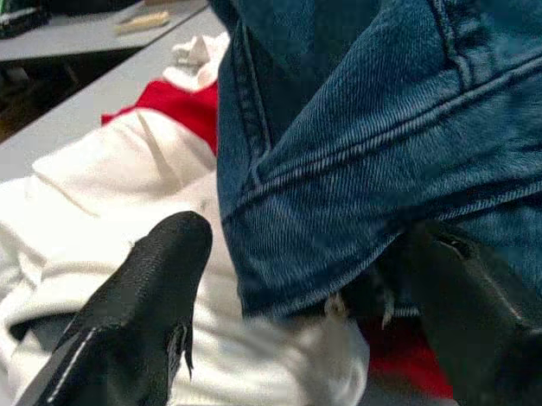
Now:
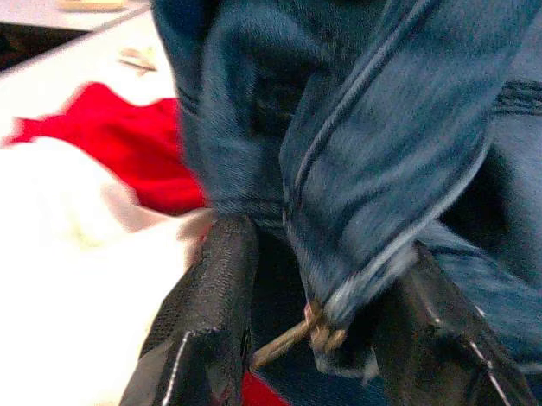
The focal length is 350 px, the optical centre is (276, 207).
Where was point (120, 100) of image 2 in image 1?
[179, 91]
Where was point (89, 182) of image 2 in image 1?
[175, 135]
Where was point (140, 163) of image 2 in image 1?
[209, 131]
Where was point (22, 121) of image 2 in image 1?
[103, 117]
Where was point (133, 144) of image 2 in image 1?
[201, 115]
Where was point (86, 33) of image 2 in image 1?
[139, 48]
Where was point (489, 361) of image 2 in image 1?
on the gripper
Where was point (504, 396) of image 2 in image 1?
on the gripper
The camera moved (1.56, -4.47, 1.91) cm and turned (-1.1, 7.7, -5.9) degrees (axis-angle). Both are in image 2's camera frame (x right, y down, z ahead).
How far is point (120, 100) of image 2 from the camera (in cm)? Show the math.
In image 1: (179, 91)
Lens distortion: small
With the camera's turn undone = (179, 91) rotated by (1.1, -7.7, 5.9) degrees = (139, 66)
Parallax in y = 66 - 100 = -34 px
Pixels from centre = 66 - 207 = -141 px
Depth = (focal length * move down - pixels from centre * move ahead) / parallax = (350 * (-4.47) - (-141) * 1.91) / (-34) = (-1564.5 - (-269.31)) / (-34) = -1295.19 / (-34) = 38.1 cm
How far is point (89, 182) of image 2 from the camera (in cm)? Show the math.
In image 1: (175, 135)
Lens distortion: small
With the camera's turn undone = (175, 135) rotated by (1.1, -7.7, 5.9) degrees = (130, 111)
Parallax in y = 111 - 182 = -71 px
Pixels from centre = 111 - 207 = -96 px
Depth = (focal length * move down - pixels from centre * move ahead) / parallax = (350 * (-4.47) - (-96) * 1.91) / (-71) = (-1564.5 - (-183.36)) / (-71) = -1381.14 / (-71) = 19.5 cm
